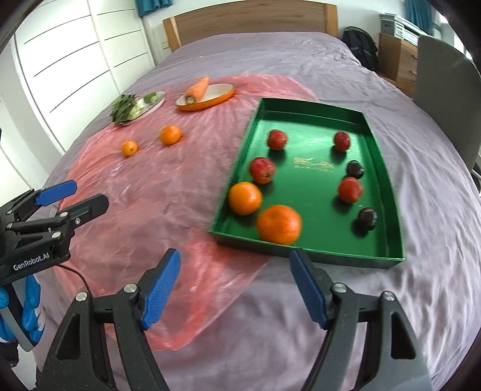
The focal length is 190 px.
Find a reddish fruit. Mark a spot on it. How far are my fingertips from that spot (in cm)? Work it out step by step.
Where the fingertips would meet: at (236, 253), depth ≈ 12.9 cm
Reddish fruit: at (261, 168), depth ≈ 22.7 cm
Forward = object depth - fingertip depth = 22.7 - 12.9 = 9.8 cm
Right of the fingertips ≈ 3.2 cm
Down from the fingertips ≈ -7.8 cm
Distance = √(forward² + right² + down²) = √(9.8² + 3.2² + (-7.8)²) = 12.9 cm
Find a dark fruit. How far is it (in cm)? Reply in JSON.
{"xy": [366, 220], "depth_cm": 17.5}
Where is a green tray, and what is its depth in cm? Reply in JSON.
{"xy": [311, 170], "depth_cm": 24.6}
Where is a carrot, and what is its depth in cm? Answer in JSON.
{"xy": [194, 94], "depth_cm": 41.9}
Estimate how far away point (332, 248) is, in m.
0.180
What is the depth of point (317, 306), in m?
0.068
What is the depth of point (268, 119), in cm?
33.4
